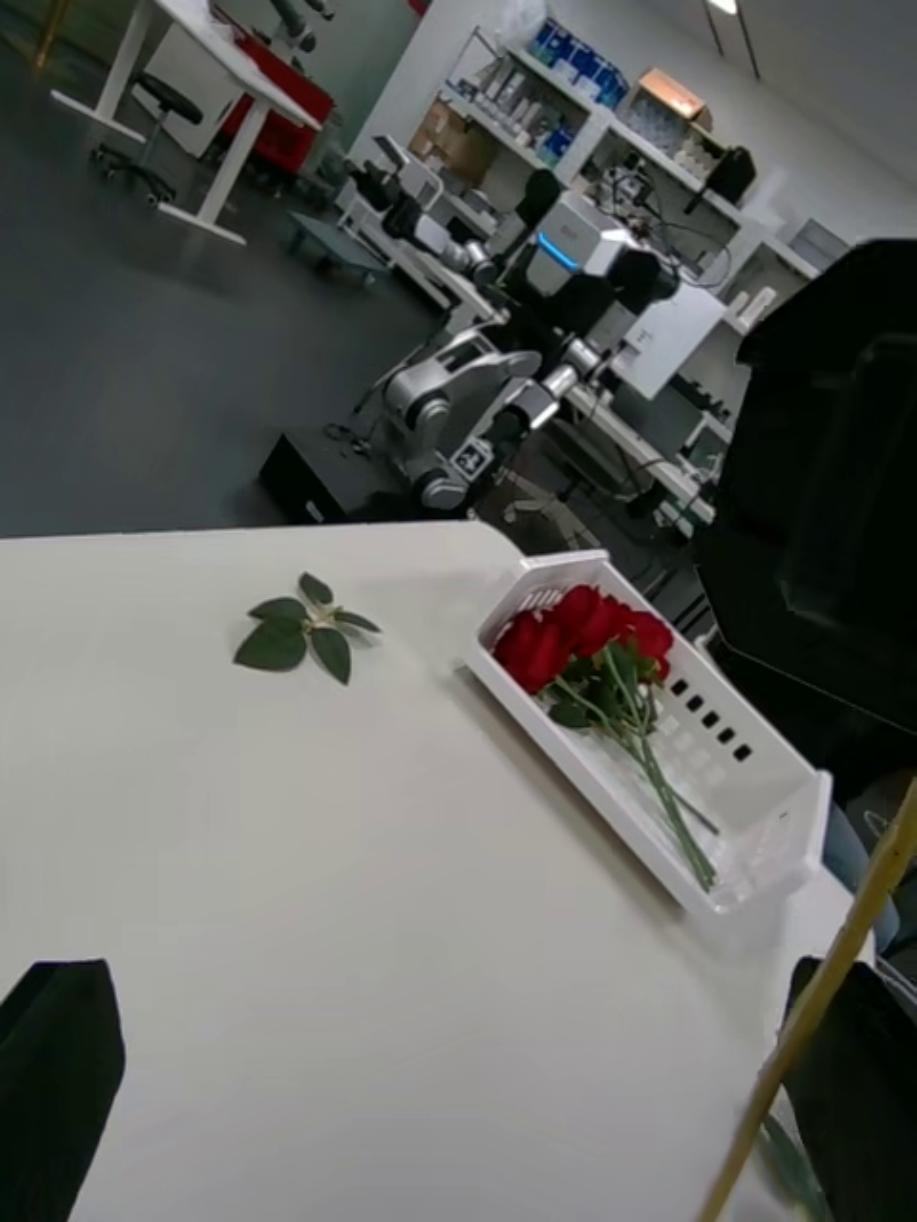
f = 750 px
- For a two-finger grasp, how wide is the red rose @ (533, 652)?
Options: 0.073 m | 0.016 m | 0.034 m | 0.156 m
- 0.073 m
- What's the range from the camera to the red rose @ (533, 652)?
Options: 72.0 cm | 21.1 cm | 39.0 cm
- 72.0 cm
